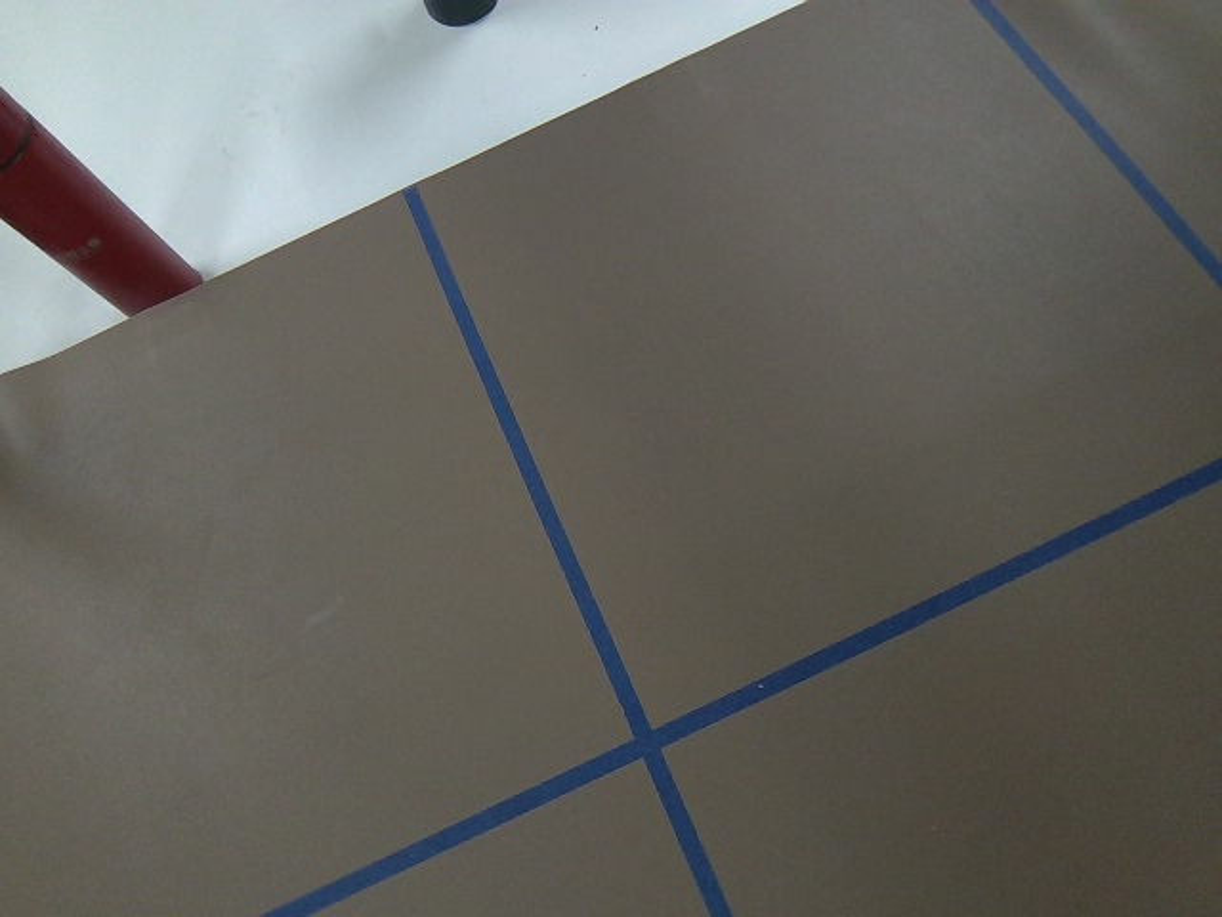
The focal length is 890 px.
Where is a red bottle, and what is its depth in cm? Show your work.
Position in the image: (79, 218)
Opposite edges: (40, 248), (102, 183)
Size in pixels = sqrt((102 - 40)^2 + (248 - 183)^2) = 90 px
Actual size: about 5.5 cm
Depth = focal length * actual size / size in pixels = 890 * 5.5 / 90 = 54.4 cm
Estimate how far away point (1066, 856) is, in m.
0.411
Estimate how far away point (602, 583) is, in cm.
48.9
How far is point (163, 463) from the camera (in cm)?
55.5
